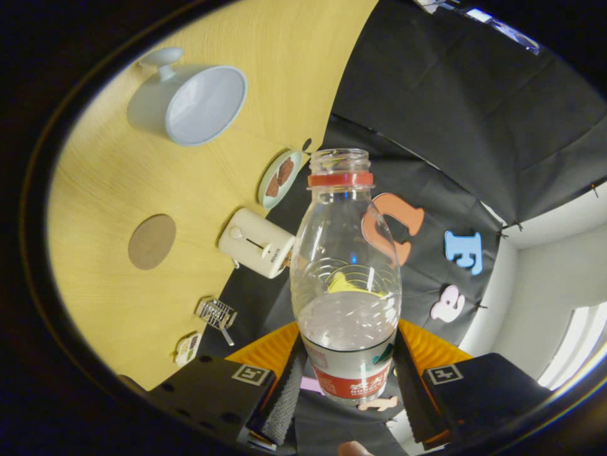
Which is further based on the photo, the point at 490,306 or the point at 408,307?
the point at 490,306

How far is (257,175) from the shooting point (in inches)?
20.02

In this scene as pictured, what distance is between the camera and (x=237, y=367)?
68 mm

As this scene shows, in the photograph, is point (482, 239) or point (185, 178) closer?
point (185, 178)

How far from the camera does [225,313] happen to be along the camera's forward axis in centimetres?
54.2

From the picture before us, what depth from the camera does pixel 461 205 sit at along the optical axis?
1020mm

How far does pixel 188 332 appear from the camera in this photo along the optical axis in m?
0.478

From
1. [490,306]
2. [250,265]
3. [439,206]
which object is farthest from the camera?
[490,306]

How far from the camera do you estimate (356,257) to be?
85 mm

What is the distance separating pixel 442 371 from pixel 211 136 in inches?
8.51

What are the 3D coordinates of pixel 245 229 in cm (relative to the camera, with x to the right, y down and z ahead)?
(-14.1, 0.3, 48.4)

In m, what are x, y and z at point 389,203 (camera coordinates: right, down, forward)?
(0.415, -0.142, 0.950)

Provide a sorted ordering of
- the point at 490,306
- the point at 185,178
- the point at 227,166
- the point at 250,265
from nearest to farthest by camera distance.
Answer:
the point at 185,178 < the point at 227,166 < the point at 250,265 < the point at 490,306

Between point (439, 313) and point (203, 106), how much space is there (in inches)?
52.23

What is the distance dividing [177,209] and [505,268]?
2.607 m

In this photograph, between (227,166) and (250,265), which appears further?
(250,265)

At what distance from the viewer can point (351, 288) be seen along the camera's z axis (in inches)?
3.33

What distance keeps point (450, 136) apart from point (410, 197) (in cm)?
45.6

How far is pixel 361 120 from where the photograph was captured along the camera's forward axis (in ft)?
3.042

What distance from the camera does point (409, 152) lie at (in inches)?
39.30

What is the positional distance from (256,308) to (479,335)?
6.714 ft

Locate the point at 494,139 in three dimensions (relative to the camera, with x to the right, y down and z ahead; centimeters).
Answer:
(92.2, -55.4, 61.8)

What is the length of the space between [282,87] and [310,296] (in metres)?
0.439
